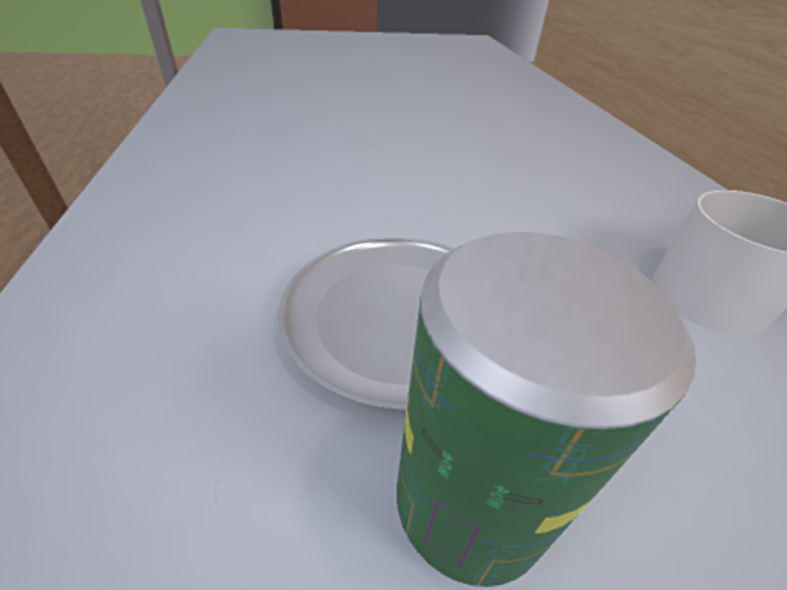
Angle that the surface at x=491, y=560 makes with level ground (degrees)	90°
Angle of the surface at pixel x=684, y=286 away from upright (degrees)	1°
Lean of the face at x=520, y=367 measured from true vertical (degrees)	89°
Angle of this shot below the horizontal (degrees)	42°
